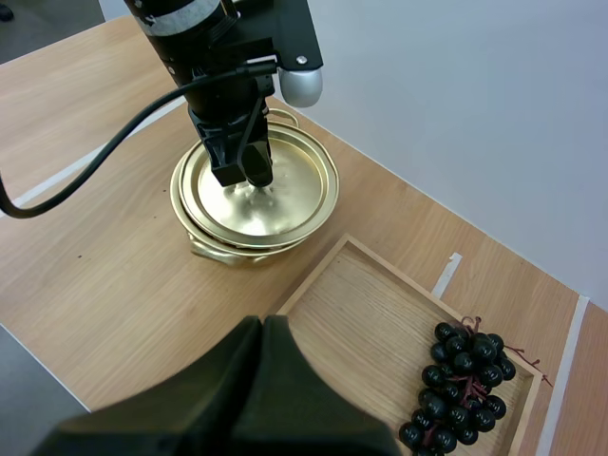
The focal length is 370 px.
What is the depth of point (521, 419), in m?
0.363
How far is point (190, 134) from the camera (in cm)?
51.2
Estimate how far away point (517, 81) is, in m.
0.354
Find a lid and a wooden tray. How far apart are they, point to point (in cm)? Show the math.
Lid: pixel (241, 214), depth ≈ 37.4 cm
Wooden tray: pixel (364, 320), depth ≈ 40.3 cm
Difference across the image ≈ 17.2 cm
Depth difference = 40.3 − 37.4 = 2.9 cm
Total distance = √(difference across the image² + depth difference²) = √(17.2² + 2.9²) = 17.4 cm
